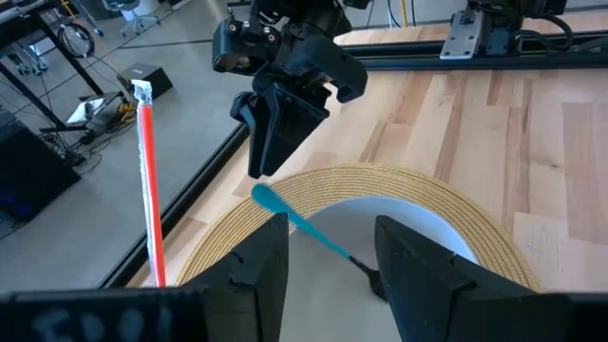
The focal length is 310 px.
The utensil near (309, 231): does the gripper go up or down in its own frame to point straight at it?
Down

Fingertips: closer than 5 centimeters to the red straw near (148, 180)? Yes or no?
No

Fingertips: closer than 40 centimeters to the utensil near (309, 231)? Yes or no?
Yes

